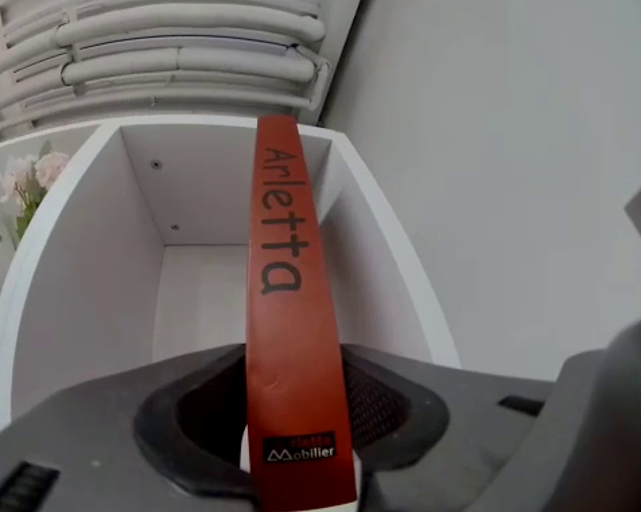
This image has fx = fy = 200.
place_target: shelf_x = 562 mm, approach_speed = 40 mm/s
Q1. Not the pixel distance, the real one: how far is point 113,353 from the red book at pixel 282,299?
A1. Roughly 21.7 centimeters.

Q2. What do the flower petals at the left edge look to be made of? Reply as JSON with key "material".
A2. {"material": "fabric or real petals, can't tell which"}

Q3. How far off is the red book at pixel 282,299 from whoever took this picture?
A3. It's about 9.2 centimeters away.

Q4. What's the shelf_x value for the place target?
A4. The shelf_x value is 562 mm.

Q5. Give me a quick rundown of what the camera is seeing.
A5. A dark grey gripper is holding a red, book-like item upright, with its spine facing the camera. Behind it is an empty open shelf compartment, with some flowers off to the left. White pipes run along the top and there's a plain wall on the right.

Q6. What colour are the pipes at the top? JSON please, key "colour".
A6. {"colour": "white"}

